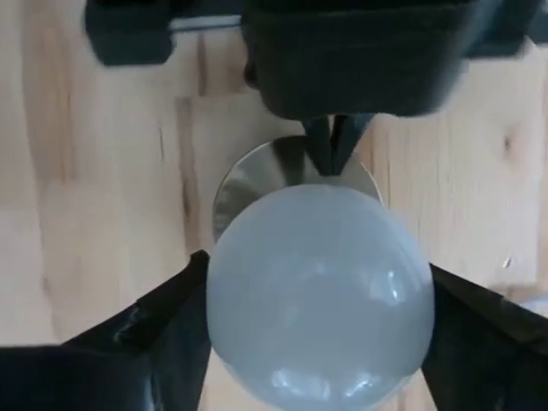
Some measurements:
distance camera the white bulb at (320, 284)
Answer in a sentence. I'd say 0.081 metres.
